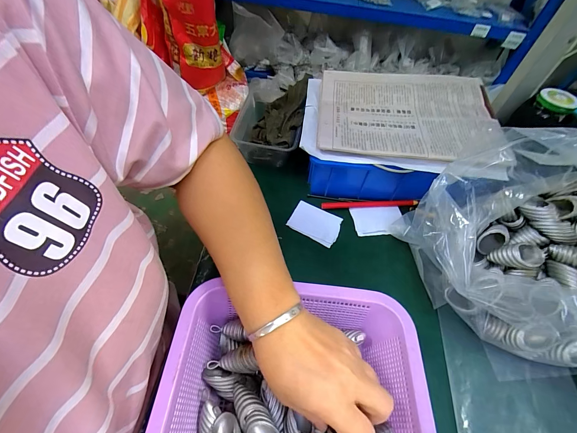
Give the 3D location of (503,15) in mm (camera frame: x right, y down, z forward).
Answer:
(1044, -973, 1351)

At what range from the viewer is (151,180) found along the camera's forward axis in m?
0.232

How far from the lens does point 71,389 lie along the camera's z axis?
0.533 feet

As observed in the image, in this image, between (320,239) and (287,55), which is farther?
(287,55)

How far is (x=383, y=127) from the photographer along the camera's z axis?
0.423 metres

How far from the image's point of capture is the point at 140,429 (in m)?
0.270

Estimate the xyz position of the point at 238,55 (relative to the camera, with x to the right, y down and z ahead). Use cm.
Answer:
(-36.4, -117.5, 204.2)

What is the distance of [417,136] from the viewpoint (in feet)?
1.348

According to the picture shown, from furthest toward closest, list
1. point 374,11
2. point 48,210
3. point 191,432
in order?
point 374,11
point 191,432
point 48,210

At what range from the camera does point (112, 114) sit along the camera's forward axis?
181 mm

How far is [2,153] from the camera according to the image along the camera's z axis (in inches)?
5.19

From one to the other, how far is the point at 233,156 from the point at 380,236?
0.863ft

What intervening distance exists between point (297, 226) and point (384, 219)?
135 millimetres

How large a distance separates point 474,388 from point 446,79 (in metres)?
0.456

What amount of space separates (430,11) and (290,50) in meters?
0.890

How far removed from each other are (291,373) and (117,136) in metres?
0.210

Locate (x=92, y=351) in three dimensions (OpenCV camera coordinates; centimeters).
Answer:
(-12.0, 8.2, 17.1)

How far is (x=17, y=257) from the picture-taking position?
13.6cm

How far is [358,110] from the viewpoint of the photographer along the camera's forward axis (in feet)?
1.474

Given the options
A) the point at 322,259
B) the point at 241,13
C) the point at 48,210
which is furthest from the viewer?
the point at 241,13

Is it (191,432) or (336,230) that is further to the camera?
(336,230)

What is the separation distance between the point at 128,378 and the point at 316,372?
137mm

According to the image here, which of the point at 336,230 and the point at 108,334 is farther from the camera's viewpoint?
the point at 336,230
